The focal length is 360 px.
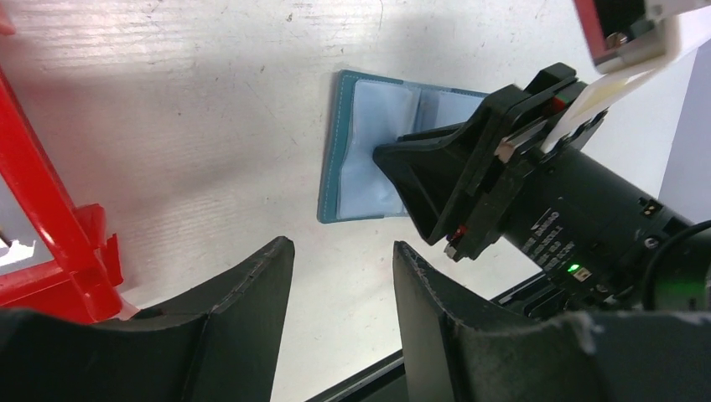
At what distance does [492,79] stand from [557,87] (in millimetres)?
162

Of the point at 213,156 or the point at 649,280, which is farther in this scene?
the point at 213,156

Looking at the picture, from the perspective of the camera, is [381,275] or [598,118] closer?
[598,118]

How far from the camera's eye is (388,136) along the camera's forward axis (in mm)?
268

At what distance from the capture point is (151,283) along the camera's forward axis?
210 millimetres

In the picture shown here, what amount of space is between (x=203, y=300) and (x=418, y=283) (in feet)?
0.172

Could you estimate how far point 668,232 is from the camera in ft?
0.484

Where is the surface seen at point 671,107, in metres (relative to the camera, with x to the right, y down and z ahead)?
(0.466, -0.144, 0.525)

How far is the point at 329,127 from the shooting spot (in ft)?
0.795

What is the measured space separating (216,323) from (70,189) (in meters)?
0.158

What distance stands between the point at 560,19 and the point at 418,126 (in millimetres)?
194

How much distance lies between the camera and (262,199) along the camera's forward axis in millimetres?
232

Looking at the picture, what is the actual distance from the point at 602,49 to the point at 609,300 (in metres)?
0.102

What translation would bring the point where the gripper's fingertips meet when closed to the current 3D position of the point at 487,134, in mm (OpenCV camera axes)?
(64, -48, 10)

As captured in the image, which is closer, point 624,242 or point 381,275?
point 624,242

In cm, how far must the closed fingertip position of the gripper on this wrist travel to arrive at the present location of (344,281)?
14.5

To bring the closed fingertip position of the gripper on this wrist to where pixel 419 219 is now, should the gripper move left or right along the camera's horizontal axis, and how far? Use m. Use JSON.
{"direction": "right", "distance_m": 0.047}

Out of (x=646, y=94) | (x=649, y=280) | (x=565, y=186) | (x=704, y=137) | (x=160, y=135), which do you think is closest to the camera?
(x=649, y=280)

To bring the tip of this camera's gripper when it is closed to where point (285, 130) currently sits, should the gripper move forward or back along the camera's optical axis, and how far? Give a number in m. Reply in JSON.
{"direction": "forward", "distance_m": 0.077}

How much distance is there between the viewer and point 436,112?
0.930 ft

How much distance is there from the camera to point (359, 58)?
23.9 cm

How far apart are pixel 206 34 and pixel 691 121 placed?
710 mm

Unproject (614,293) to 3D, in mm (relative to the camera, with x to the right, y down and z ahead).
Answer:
(110, 37, 152)

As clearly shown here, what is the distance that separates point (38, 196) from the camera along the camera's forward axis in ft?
0.361

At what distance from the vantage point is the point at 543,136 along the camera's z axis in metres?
0.149

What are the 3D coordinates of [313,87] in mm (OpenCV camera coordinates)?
(-25, -75, 229)

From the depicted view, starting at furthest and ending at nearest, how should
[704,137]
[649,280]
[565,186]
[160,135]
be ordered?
1. [704,137]
2. [160,135]
3. [565,186]
4. [649,280]
